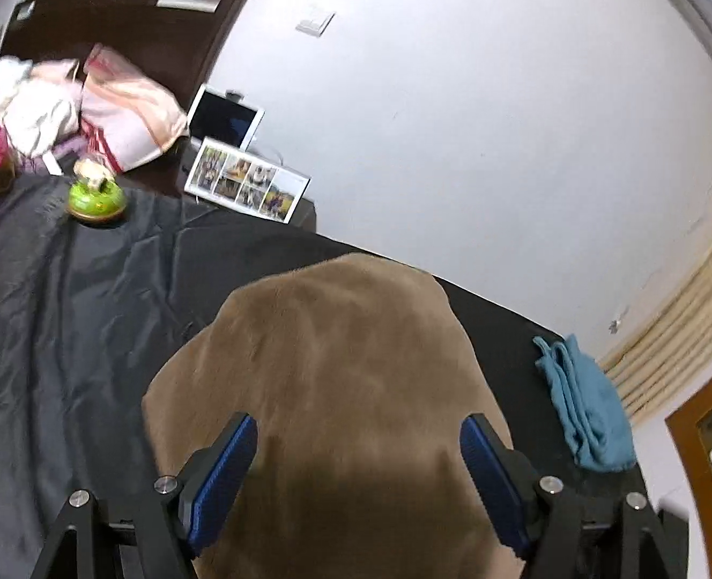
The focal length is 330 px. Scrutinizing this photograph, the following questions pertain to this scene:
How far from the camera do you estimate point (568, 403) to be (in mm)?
438

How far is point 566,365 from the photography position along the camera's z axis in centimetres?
48.2

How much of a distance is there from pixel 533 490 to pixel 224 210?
0.41 metres

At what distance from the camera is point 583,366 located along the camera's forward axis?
46.5 centimetres

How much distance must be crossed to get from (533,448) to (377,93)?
93.4cm

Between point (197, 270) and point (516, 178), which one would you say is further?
point (516, 178)

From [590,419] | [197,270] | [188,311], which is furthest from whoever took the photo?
[590,419]

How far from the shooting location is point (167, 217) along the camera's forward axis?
0.32 meters

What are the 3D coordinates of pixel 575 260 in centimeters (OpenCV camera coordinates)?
(79.6, -13.0, 101.3)

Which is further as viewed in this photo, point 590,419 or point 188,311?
point 590,419

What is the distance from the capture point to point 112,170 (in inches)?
25.65

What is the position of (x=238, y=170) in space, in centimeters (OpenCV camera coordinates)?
(-27.9, -29.3, 72.5)

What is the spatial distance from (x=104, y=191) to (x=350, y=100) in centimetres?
78.3

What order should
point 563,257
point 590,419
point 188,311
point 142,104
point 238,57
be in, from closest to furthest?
point 188,311 < point 590,419 < point 142,104 < point 238,57 < point 563,257

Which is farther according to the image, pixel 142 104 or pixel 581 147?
pixel 581 147

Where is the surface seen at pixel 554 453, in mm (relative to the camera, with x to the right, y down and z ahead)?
(285, 223, 363)

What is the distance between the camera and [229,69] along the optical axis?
814 millimetres

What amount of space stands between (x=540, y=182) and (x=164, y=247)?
1037mm

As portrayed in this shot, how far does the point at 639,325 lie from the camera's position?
1.05m

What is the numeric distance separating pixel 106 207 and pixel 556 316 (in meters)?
1.39

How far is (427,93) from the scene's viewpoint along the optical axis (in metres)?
0.82

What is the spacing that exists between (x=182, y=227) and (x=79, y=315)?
0.16 meters

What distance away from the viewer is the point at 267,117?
89.9cm
